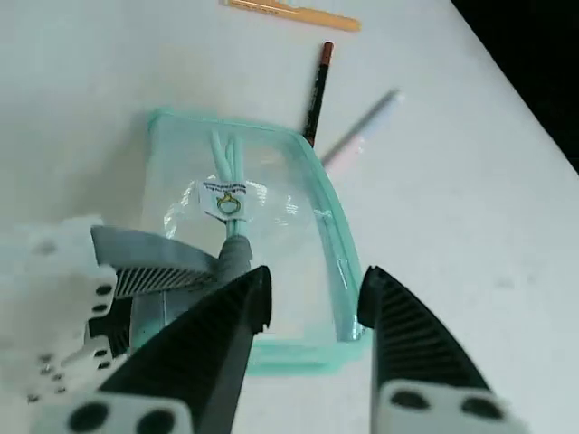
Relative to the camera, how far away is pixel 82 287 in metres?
0.145

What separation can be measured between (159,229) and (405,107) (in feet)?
0.793

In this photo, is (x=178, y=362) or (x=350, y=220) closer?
(x=178, y=362)

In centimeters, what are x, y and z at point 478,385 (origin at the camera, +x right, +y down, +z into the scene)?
(3.6, 3.4, 8.3)

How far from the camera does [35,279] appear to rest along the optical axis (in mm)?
135

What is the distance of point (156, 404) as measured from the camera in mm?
73

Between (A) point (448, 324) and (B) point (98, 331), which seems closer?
(B) point (98, 331)

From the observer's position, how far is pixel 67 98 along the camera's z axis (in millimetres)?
312

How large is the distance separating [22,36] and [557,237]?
490mm

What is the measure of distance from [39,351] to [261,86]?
0.872 feet

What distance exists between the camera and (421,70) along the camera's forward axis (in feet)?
1.273

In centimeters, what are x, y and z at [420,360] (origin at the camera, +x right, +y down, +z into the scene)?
(2.7, 3.2, 9.1)

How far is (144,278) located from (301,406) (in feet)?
0.666

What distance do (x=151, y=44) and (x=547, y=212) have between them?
386 millimetres

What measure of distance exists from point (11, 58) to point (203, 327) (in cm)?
31.8

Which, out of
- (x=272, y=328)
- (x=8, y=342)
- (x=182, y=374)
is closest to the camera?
(x=182, y=374)

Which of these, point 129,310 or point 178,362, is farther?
point 129,310

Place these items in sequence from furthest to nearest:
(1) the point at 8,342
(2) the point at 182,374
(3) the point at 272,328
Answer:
(3) the point at 272,328 > (1) the point at 8,342 > (2) the point at 182,374

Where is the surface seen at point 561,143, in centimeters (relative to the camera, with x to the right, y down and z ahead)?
(26.5, -7.5, 41.2)

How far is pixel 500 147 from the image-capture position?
39.2cm

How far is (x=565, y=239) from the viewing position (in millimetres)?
389

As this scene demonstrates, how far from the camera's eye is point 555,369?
365 millimetres

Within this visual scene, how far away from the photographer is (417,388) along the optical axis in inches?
3.13
